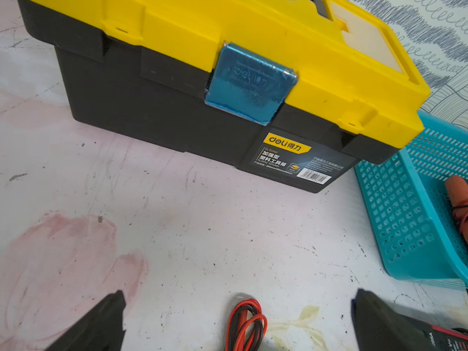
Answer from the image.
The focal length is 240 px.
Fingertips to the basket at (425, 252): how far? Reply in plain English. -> 264 mm, roughly.
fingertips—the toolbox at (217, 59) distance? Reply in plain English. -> 164 mm away.
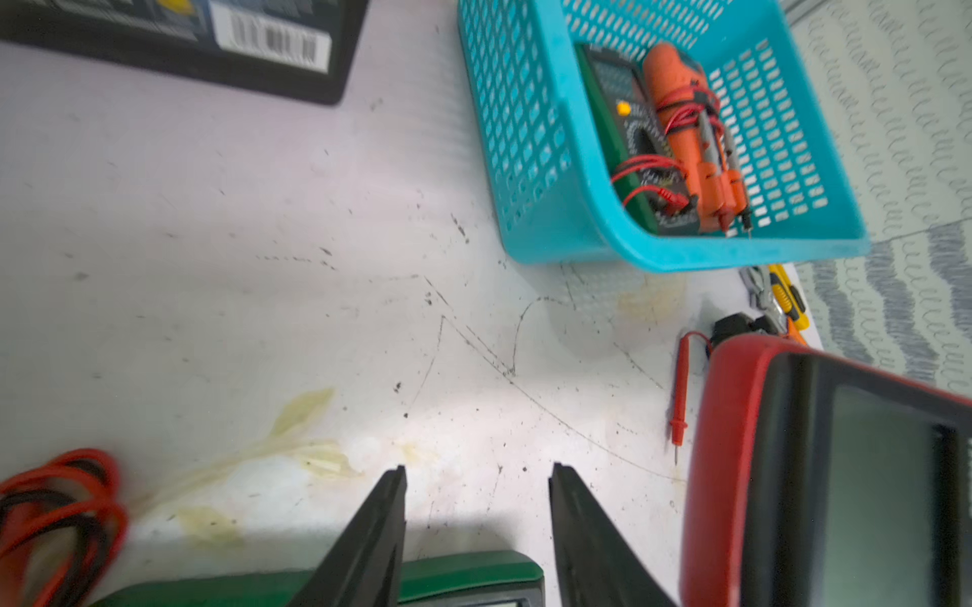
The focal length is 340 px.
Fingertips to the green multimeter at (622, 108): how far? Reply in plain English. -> 290 mm, roughly.
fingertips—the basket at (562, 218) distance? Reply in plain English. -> 114 mm away.
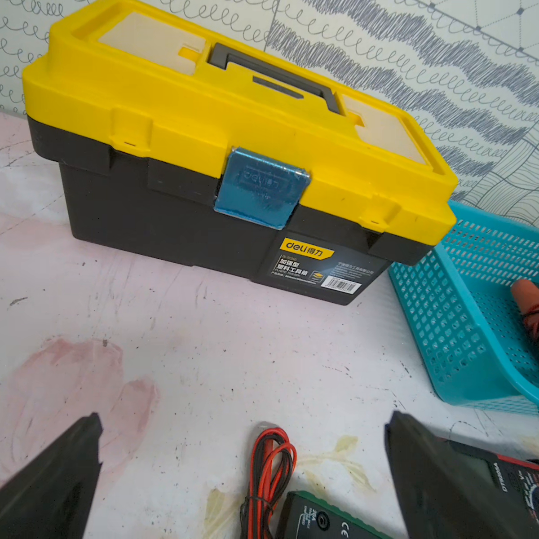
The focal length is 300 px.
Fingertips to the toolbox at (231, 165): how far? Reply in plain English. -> 178 mm, roughly.
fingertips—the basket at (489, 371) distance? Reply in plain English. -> 289 mm away.
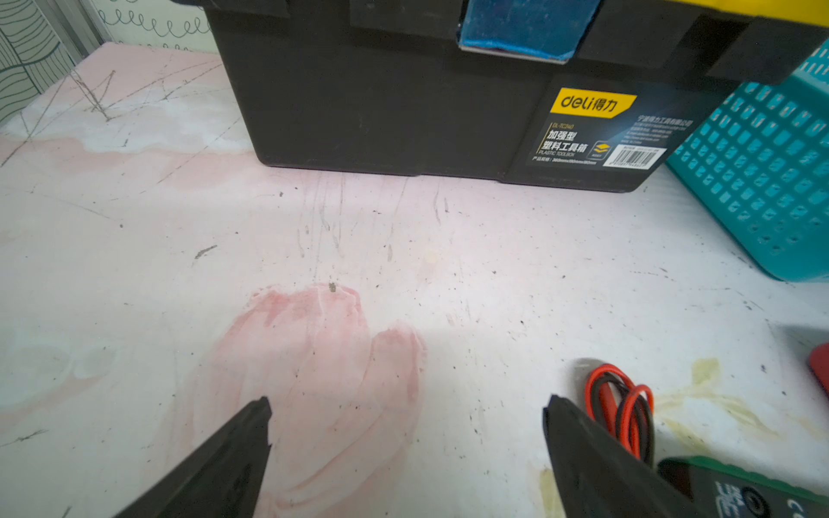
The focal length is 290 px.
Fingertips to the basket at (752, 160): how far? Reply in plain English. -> 331 mm, roughly.
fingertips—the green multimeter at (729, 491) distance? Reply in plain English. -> 140 mm away.
